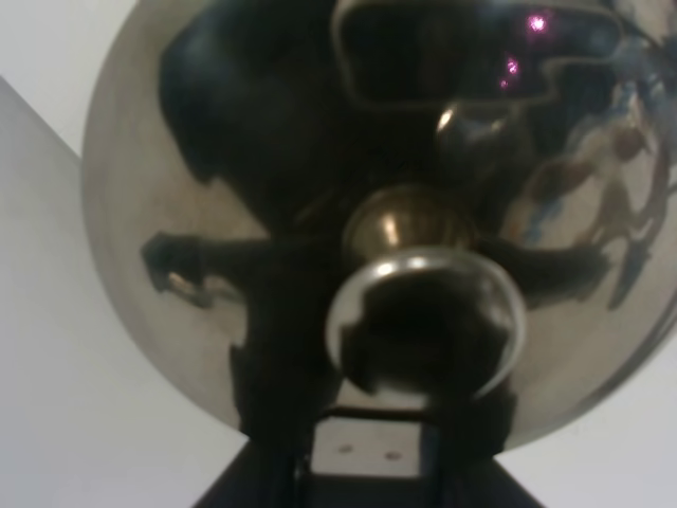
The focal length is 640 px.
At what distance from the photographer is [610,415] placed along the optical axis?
0.909 ft

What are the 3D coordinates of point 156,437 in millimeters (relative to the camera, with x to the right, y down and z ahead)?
(-101, 96, 349)

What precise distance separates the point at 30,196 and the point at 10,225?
1.9 cm

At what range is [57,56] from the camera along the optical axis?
0.924 feet

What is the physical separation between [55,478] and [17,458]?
0.068 feet

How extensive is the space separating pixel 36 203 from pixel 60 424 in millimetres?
116

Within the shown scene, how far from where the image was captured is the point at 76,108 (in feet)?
0.970

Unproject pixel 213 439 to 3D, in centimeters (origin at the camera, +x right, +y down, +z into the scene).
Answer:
(-7.2, 10.0, 35.6)

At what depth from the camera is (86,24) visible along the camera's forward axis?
26.3 cm

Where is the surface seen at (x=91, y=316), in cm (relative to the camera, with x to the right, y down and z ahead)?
(-13.5, 3.1, 34.6)

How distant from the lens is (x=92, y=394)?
33.7 centimetres

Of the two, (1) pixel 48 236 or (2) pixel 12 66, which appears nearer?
(2) pixel 12 66

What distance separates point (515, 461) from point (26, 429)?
9.43 inches

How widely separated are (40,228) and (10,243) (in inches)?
0.68

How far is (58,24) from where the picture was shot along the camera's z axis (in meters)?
0.269

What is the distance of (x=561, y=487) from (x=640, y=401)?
0.080 m

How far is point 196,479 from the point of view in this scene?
35.0 cm

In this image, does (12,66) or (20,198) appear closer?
(12,66)

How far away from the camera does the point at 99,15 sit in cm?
25.7

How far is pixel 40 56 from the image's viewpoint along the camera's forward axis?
0.938 ft
